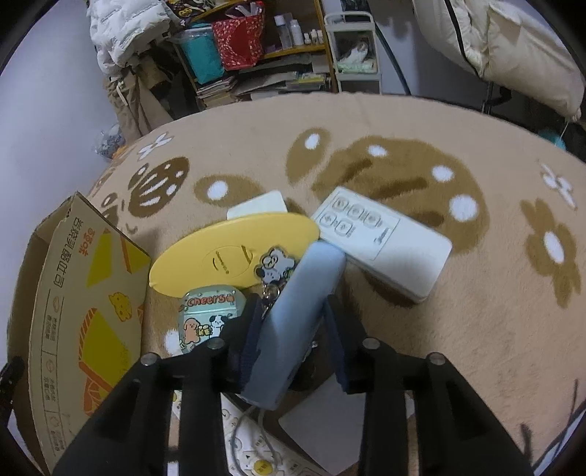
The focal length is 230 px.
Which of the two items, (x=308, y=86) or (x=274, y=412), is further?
(x=308, y=86)

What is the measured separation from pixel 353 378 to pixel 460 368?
10.2cm

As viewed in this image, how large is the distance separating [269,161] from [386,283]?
6.97 inches

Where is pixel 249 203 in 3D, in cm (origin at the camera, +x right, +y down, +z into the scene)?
(-3.5, -3.3, 18.6)

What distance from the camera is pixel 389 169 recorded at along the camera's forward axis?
0.19m

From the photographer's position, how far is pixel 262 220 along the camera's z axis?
156 millimetres

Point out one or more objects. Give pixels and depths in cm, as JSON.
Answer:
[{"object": "cartoon dog charm", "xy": [273, 266], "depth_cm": 16.0}, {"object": "white remote", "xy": [381, 242], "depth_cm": 14.8}, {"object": "yellow oval case", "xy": [227, 253], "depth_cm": 16.0}]

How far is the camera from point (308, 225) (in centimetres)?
15.7

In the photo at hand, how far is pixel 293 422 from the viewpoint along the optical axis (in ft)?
0.31

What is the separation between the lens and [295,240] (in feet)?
0.52

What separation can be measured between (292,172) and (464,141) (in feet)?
0.73

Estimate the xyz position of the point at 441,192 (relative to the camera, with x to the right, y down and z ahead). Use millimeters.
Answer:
(135, -46, 167)

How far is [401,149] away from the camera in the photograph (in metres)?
0.20

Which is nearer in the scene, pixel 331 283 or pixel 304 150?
pixel 331 283

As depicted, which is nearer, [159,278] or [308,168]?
[159,278]

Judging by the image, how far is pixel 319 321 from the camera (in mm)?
120

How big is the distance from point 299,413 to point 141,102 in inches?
52.31

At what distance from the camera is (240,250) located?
0.16m
